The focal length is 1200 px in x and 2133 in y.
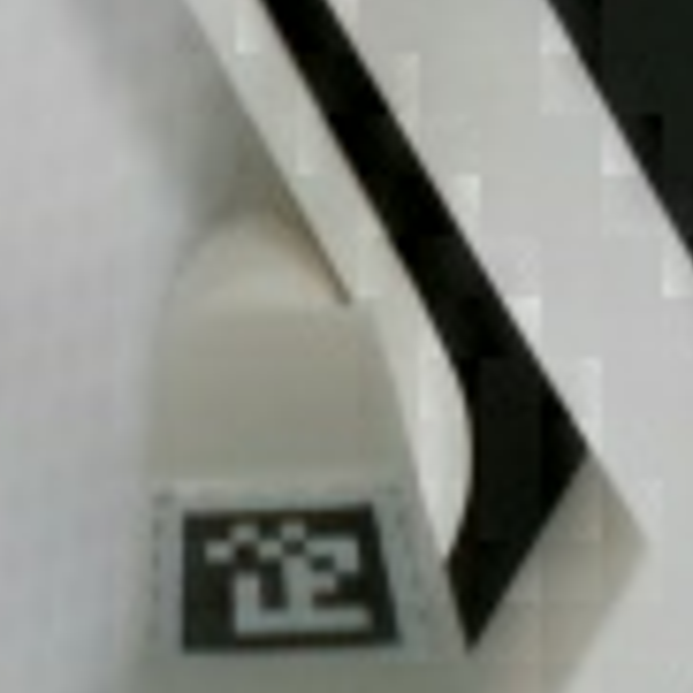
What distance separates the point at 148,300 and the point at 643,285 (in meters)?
0.079

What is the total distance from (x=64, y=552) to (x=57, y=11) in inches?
2.03

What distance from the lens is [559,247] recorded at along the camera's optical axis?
0.178 m

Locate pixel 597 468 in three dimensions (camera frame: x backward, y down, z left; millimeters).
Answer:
(-205, 12, -42)

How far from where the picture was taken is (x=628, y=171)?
0.177 metres

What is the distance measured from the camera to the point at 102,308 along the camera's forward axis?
0.200 m

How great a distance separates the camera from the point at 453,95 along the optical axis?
6.84 inches

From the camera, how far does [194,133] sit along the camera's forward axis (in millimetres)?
199

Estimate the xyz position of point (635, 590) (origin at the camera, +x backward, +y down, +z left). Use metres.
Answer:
(-0.186, 0.021, -0.044)

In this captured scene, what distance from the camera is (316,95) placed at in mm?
198

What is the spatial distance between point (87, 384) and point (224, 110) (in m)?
0.035

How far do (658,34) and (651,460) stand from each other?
4.4cm

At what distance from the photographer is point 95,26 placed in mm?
194

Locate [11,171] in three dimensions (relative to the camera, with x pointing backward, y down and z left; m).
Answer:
(-0.196, -0.016, 0.055)

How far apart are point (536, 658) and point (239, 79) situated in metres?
0.072

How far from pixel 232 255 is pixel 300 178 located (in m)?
0.016

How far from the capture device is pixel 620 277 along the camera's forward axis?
0.179m

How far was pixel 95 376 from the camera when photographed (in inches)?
7.95
